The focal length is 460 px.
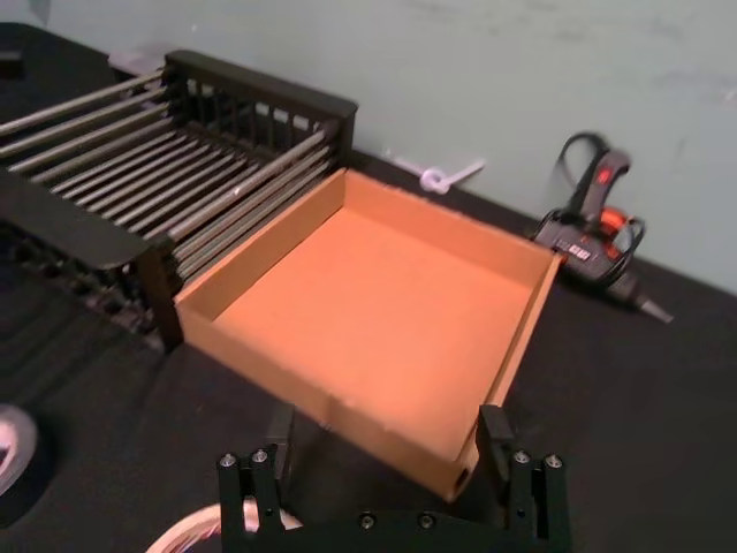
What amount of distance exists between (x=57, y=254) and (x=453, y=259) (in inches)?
11.90

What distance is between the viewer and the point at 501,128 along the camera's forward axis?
420 mm

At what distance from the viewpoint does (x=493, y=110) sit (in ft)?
1.360

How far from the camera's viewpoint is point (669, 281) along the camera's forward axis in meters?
0.398

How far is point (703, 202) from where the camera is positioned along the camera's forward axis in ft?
1.198

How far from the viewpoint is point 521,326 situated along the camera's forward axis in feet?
1.051

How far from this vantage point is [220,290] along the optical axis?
31.2 centimetres

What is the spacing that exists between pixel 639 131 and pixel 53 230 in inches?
16.37

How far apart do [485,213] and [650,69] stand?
17.4 centimetres

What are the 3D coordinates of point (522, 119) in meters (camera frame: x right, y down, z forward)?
(0.135, -0.148, 0.405)

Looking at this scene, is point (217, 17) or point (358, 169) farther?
point (217, 17)

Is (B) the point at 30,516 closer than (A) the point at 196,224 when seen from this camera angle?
Yes

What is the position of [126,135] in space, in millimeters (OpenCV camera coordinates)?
(-242, -146, 443)

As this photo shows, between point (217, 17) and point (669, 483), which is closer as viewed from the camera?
point (669, 483)

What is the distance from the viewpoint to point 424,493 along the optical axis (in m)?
0.247

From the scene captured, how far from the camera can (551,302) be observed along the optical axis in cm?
36.6

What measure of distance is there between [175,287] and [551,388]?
0.834 ft

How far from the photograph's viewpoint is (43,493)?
0.749ft

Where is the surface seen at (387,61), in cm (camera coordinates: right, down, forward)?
(1.6, -21.9, 44.6)

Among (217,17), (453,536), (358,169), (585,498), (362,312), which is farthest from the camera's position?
(217,17)

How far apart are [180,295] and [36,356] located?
0.335 ft

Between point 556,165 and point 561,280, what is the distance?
0.355 ft

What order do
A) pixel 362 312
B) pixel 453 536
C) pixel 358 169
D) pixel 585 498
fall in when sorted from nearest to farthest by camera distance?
pixel 453 536
pixel 585 498
pixel 362 312
pixel 358 169
